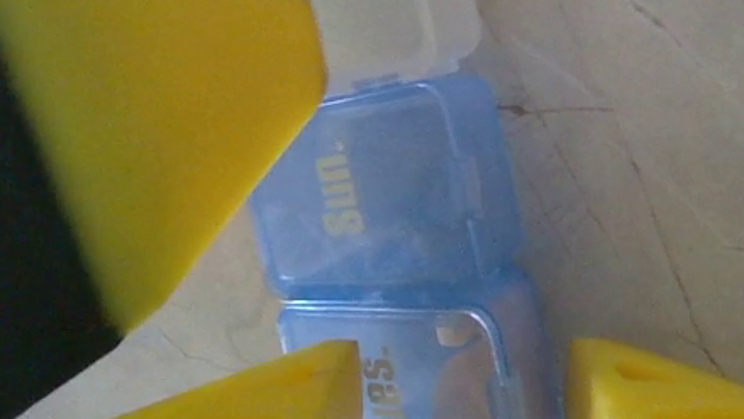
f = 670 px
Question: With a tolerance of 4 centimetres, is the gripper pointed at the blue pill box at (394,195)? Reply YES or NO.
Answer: YES

